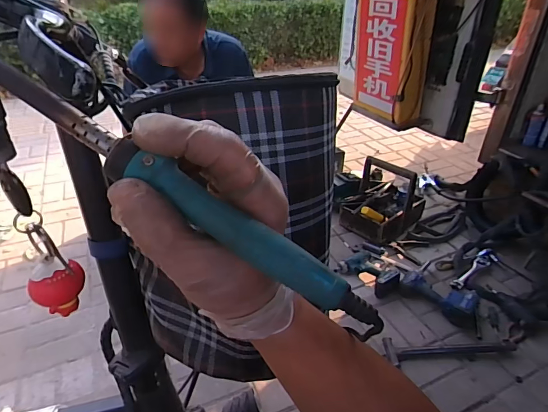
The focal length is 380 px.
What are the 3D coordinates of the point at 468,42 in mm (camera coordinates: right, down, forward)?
(703, -588, 1360)

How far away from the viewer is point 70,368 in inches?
42.27

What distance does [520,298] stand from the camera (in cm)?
131.0

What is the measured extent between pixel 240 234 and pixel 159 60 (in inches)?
46.36

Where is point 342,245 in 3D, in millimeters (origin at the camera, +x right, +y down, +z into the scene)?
(281, 162, 1544)

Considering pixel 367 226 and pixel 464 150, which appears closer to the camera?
pixel 367 226

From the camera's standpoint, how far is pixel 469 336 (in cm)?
118.7

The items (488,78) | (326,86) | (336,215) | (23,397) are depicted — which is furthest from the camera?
(488,78)

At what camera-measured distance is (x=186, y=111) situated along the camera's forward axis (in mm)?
307

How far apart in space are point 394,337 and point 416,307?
12.8 centimetres

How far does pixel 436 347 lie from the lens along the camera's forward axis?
1134 millimetres

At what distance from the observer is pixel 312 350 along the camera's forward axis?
25.7 centimetres

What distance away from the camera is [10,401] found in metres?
1.004

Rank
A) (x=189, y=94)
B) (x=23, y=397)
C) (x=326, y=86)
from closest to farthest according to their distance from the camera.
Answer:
(x=189, y=94), (x=326, y=86), (x=23, y=397)

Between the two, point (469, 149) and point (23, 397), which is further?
point (469, 149)

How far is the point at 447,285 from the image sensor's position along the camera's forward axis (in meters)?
1.295

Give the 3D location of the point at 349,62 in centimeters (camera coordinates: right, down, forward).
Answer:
(36.3, -68.9, 181.5)

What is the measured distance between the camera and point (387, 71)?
1.577 metres

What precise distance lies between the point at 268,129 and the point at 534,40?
1.407 metres

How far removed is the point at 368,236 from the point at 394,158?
0.720 meters

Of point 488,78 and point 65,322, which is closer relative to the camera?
point 65,322

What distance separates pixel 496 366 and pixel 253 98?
1207mm

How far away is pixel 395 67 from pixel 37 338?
1590mm
